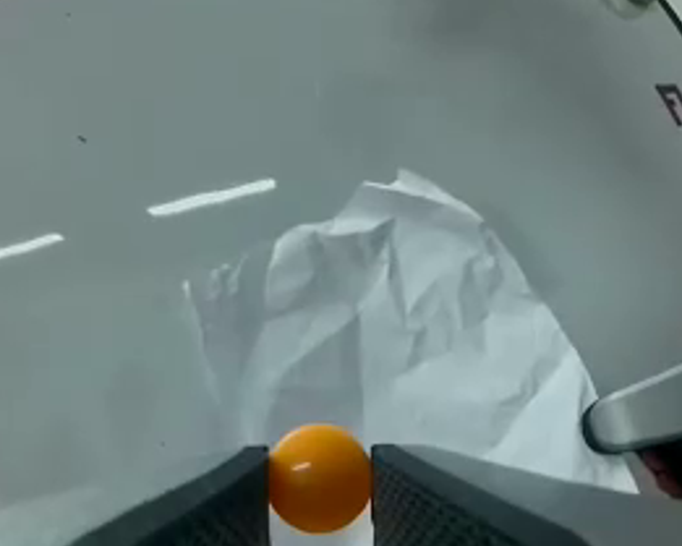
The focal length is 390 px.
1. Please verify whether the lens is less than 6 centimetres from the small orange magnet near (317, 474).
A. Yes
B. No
B
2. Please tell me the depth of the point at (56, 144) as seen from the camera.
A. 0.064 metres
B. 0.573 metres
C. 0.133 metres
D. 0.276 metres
D
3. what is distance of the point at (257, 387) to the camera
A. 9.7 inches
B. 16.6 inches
A
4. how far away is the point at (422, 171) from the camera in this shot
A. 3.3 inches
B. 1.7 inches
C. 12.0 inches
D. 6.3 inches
C
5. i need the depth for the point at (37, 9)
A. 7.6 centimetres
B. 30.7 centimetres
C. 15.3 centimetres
B
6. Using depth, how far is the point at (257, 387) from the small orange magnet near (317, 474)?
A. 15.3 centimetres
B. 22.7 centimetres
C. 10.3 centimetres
A
